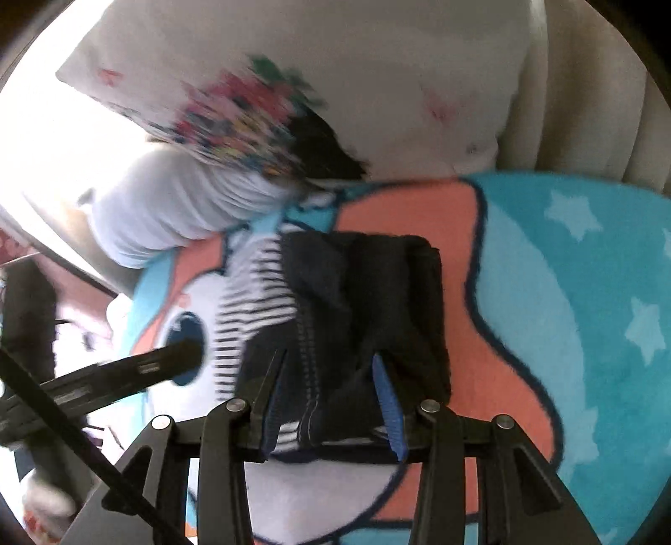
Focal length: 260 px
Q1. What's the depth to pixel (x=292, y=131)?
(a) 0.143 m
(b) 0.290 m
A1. a

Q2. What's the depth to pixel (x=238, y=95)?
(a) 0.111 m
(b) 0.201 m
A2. a

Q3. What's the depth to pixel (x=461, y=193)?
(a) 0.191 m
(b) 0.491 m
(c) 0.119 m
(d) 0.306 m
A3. a

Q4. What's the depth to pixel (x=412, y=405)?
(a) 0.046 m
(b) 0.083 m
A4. b

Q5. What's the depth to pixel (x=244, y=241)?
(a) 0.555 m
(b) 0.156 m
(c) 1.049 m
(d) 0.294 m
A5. d

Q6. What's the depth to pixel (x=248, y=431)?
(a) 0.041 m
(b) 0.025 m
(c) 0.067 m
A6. c

